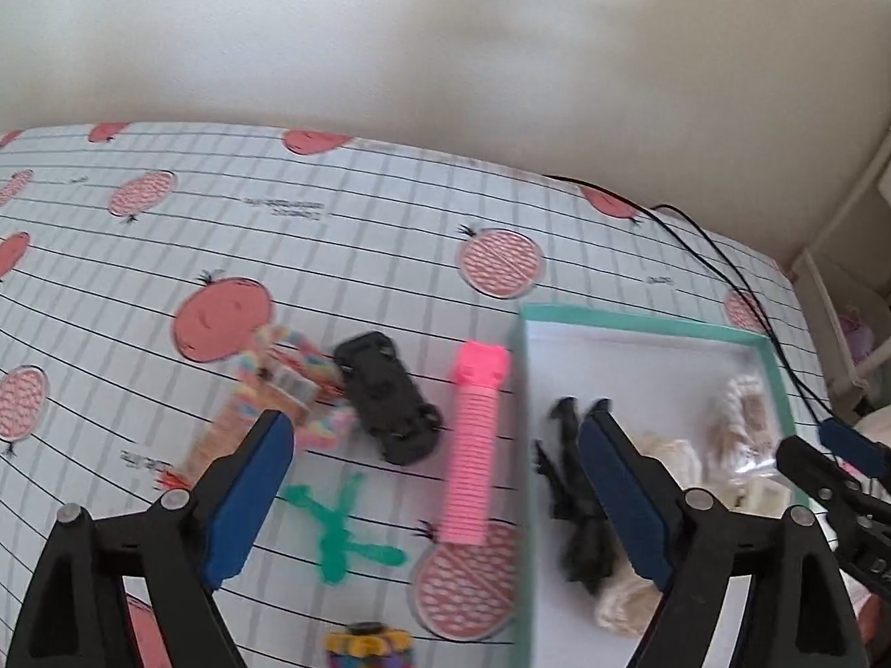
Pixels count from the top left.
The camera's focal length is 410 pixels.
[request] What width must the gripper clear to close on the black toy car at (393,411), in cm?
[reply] approximately 3.2 cm
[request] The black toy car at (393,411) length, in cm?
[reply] approximately 7.2 cm
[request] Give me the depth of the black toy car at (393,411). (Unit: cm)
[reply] approximately 19.4 cm
